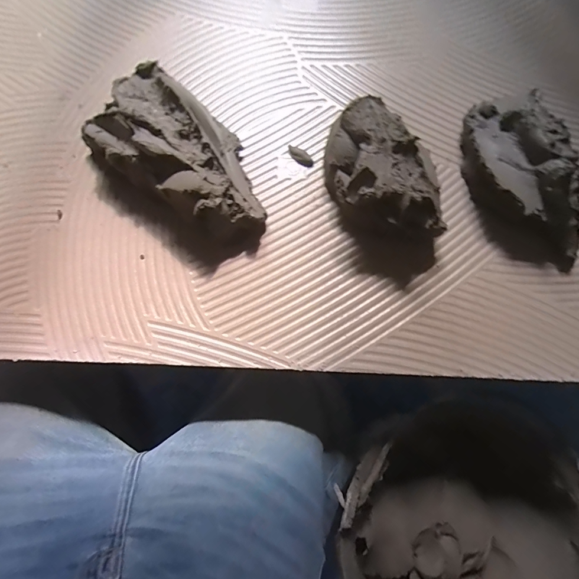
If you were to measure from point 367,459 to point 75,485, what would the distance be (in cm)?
32.5

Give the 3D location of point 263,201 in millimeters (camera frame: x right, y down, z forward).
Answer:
(-28, -95, 372)

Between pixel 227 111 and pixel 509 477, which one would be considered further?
pixel 509 477

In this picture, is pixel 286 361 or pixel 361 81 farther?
pixel 361 81

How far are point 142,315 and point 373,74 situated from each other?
382 mm

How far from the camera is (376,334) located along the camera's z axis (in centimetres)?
34.8

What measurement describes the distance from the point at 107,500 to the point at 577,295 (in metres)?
0.532

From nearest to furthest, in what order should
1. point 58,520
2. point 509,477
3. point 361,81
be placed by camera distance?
point 58,520
point 361,81
point 509,477

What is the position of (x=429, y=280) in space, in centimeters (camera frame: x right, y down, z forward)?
(14.6, -0.9, 36.0)

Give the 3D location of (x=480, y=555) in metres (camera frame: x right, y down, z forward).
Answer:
(0.243, 0.339, 0.437)

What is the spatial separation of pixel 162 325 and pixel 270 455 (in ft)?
0.606

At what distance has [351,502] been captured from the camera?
392 millimetres

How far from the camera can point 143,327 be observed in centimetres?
34.2

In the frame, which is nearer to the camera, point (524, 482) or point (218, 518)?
point (218, 518)

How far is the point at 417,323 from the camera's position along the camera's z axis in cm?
35.1

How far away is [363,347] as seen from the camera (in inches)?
13.59

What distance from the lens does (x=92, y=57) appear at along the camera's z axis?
402 mm

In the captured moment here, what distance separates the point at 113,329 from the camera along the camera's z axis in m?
0.339

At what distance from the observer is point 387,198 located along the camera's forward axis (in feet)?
1.015

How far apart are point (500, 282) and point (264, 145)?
0.295m

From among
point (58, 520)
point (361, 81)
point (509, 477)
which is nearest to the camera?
point (58, 520)

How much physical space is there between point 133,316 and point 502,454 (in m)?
0.487

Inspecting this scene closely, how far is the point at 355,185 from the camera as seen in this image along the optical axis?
1.017 ft
